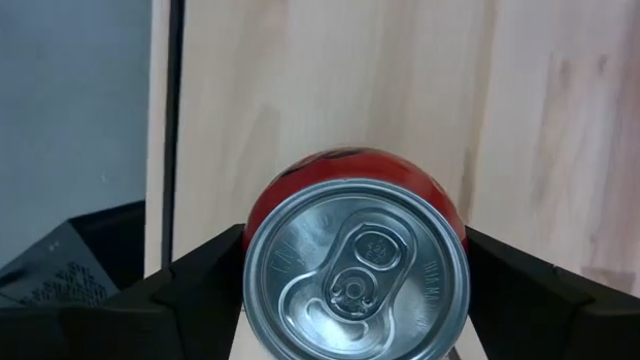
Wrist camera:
Prompt: Is the spot at pixel 213,26 out past 10 centimetres from the camera?
Response: Yep.

Prompt: Is the spot at pixel 20,155 out past 300 centimetres from the camera?
Response: Nope.

Prompt: Is the spot at pixel 81,167 out past 50 centimetres from the camera?
Response: Yep.

